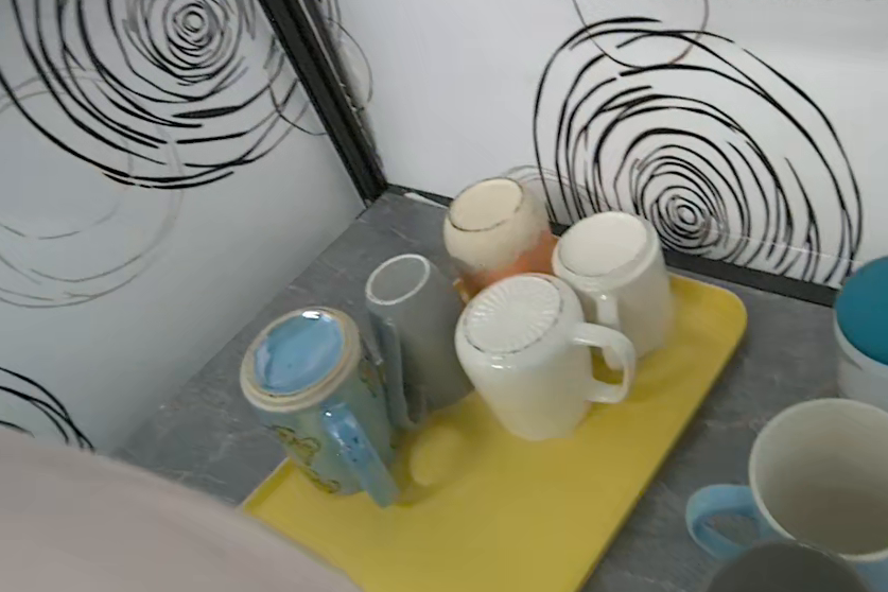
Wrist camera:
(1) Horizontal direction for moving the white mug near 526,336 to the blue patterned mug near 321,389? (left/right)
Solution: Left.
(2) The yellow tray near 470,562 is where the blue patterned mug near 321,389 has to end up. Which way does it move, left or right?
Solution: Right.
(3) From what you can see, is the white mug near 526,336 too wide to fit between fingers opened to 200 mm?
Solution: No.
